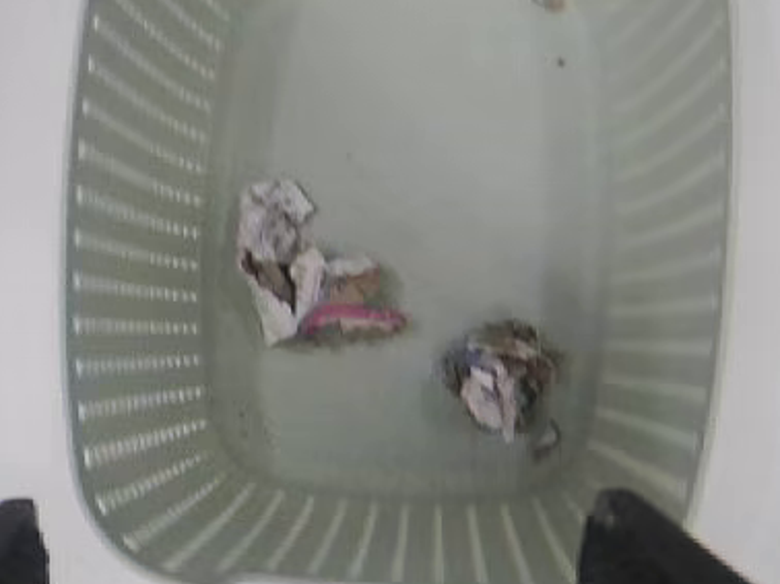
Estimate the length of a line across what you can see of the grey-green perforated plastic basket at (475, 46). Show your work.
Physical size ≈ 15.8 cm
Edges: (69, 236), (725, 236)
Size in pixels = 725 − 69 = 656 px
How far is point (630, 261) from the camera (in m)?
0.30
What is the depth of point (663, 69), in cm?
27.5
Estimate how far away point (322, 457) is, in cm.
32.7
